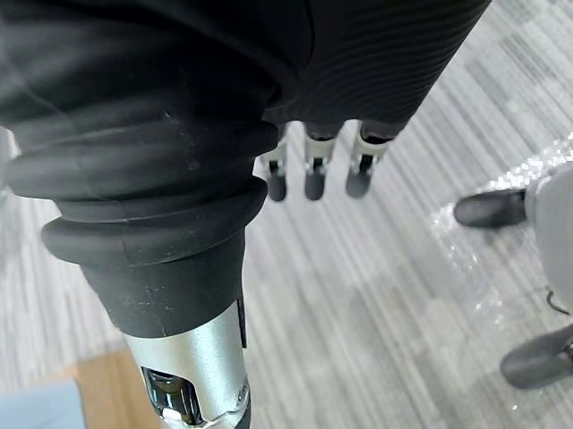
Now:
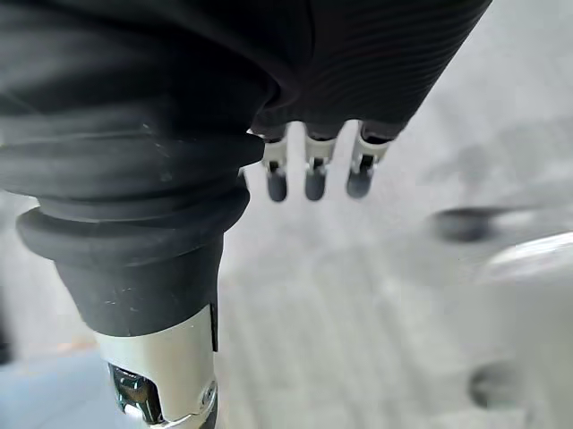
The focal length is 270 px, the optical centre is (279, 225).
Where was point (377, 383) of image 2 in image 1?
[324, 394]
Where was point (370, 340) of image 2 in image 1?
[313, 348]
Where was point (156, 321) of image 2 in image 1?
on the gripper
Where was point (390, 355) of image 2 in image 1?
[332, 361]
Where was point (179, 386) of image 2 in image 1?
on the gripper
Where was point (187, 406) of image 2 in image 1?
on the gripper
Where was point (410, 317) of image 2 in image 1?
[344, 319]
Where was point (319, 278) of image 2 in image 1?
[263, 292]
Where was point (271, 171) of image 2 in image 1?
on the gripper
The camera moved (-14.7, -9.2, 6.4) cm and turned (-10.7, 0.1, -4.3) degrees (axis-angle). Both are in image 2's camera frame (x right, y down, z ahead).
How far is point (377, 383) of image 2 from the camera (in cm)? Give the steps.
Same point in image 1: (324, 394)
Lens distortion: small
Without the rotation = (324, 394) rotated by (10.7, -0.1, 4.3) degrees = (310, 333)
Shift in x = 310 - 377 = -67 px
Pixels from centre = 310 - 279 = 31 px
Depth = (focal length * move right - pixels from centre * move ahead) / shift = (270 * (-14.7) - 31 * 6.4) / (-67) = (-3969 - 198.4) / (-67) = -4167.4 / (-67) = 62.2 cm
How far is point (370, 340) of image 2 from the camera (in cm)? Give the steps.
Same point in image 1: (313, 348)
Lens distortion: small
Without the rotation = (313, 348) rotated by (10.7, -0.1, 4.3) degrees = (303, 293)
Shift in x = 303 - 370 = -67 px
Pixels from centre = 303 - 279 = 24 px
Depth = (focal length * move right - pixels from centre * move ahead) / shift = (270 * (-14.7) - 24 * 6.4) / (-67) = (-3969 - 153.6) / (-67) = -4122.6 / (-67) = 61.5 cm
